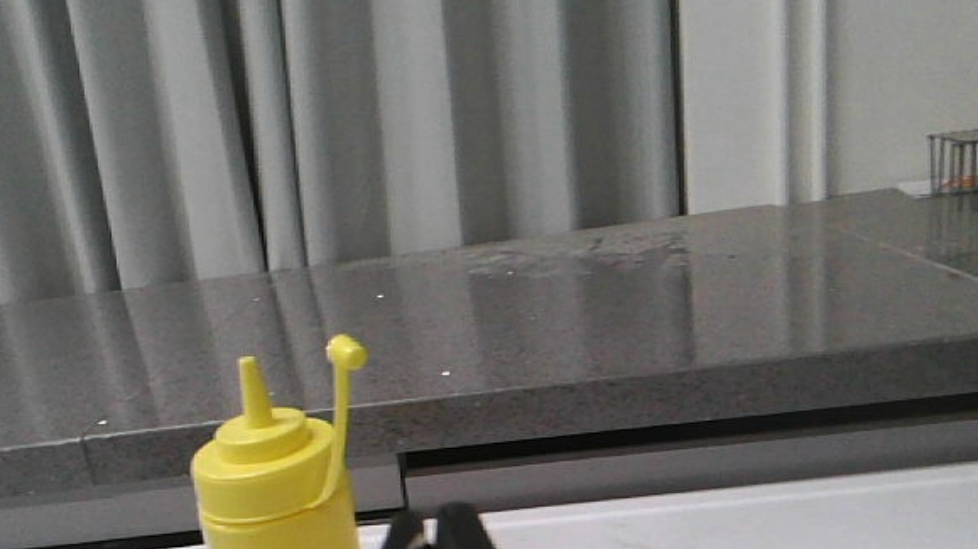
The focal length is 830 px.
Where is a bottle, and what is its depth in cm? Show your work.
Position in the image: (271, 473)
Opposite edges: (201, 520), (353, 522)
Span in pixels = √((353 − 201)² + (522 − 520)²) = 152 px
True span ≈ 6.1 cm
Depth = focal length × true span / span in pixels = 830 × 6.1 / 152 = 33.3 cm
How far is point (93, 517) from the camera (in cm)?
65.7
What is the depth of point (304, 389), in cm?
64.5
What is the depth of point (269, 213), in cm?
116.8
